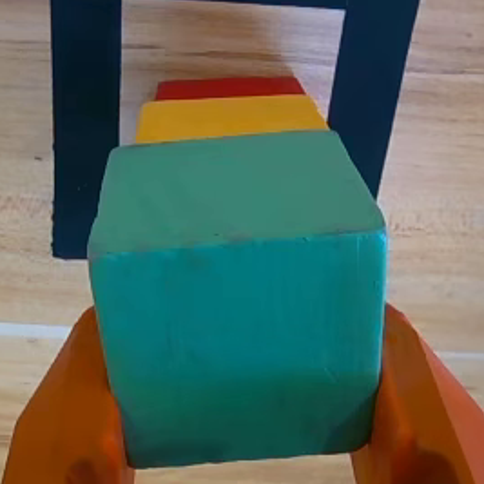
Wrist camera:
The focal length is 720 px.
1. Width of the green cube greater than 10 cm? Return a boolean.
false
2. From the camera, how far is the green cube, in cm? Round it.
10 cm
